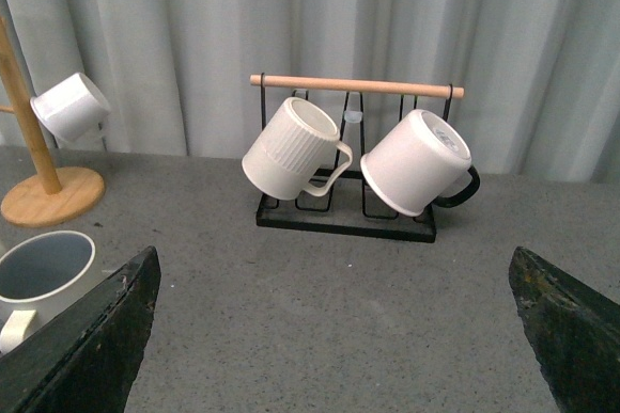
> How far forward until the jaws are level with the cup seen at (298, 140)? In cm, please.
33.4
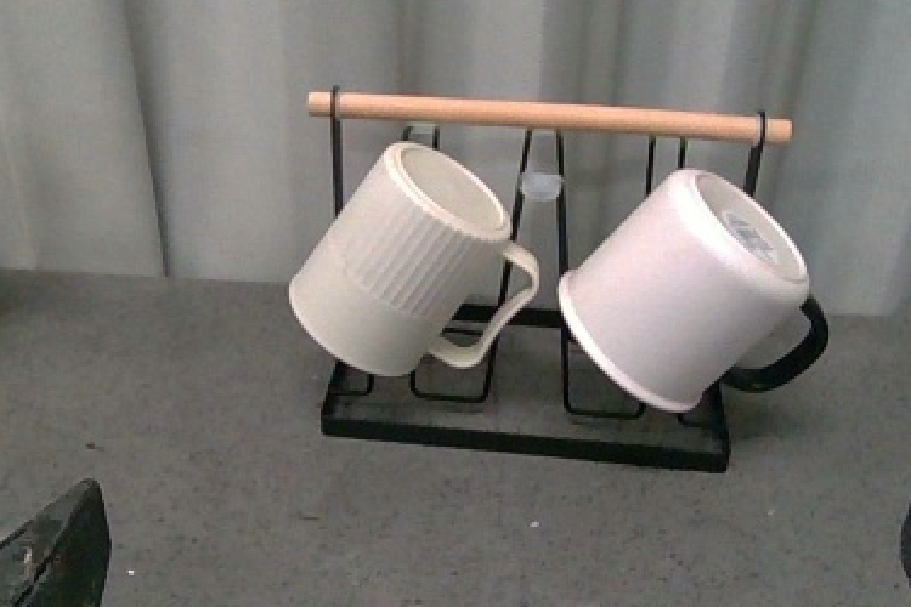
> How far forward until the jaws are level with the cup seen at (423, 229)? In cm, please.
33.4
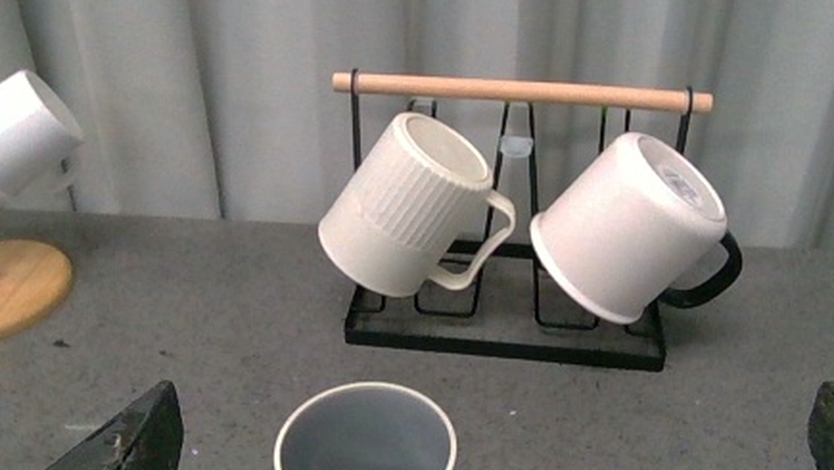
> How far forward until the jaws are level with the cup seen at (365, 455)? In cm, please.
21.2
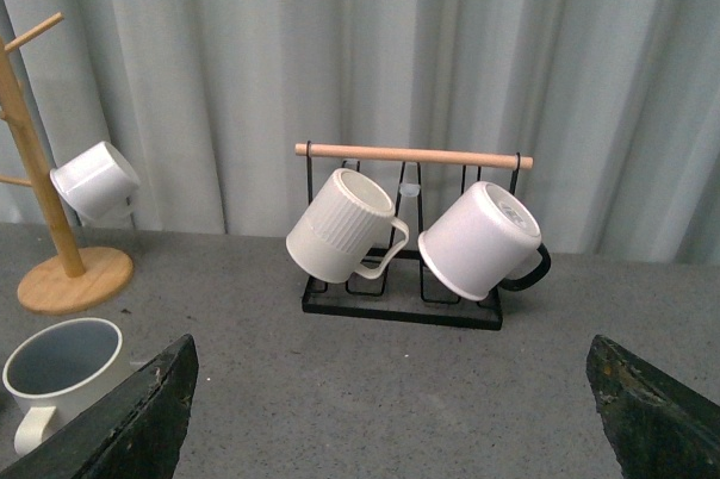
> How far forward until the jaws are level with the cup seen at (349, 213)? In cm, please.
33.4
